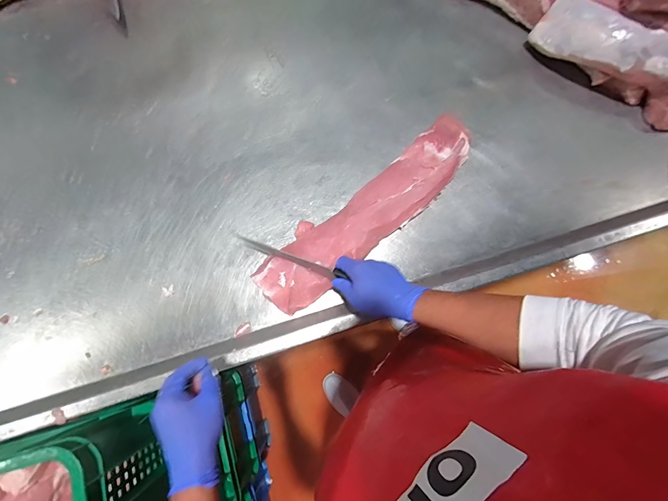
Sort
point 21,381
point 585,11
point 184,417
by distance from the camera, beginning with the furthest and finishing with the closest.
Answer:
point 585,11
point 21,381
point 184,417

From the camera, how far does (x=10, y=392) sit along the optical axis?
0.595 m

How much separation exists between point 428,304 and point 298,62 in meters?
0.626

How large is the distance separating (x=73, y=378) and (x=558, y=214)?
3.206ft

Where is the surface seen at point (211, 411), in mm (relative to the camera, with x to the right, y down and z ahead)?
(-152, 200, 416)

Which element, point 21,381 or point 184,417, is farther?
point 21,381

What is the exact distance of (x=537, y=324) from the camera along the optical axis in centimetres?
38.1

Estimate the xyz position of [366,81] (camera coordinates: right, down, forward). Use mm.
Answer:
(72, -375, 745)

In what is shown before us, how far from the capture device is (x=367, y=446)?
0.298m

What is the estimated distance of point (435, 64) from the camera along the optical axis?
2.506 ft

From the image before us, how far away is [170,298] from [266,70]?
539 millimetres

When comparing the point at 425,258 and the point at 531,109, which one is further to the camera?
the point at 531,109

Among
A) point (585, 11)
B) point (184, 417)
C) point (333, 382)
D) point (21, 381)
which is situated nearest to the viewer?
point (184, 417)

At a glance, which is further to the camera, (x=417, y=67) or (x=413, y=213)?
(x=417, y=67)

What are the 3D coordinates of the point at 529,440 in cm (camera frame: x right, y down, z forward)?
(11.9, 11.6, 20.5)

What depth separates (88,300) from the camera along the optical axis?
25.24 inches

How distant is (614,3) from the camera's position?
0.673 metres

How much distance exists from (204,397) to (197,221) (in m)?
0.369

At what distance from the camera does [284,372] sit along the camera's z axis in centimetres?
137.3

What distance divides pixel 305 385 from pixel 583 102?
1274 mm

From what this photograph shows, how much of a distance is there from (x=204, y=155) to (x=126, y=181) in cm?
16.4

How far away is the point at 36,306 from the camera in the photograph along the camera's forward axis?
63.5 centimetres

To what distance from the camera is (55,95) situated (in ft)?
2.390
